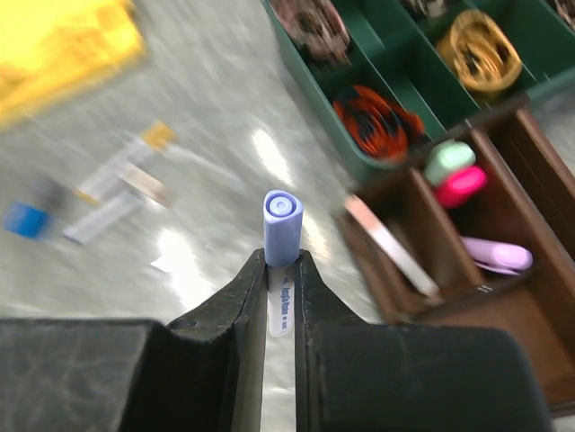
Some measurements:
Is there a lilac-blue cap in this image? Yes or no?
yes
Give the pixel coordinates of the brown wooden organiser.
(492,312)
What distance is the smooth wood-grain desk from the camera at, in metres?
There isn't a smooth wood-grain desk in this view.
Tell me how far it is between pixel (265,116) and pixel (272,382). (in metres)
It's about 0.282 m.
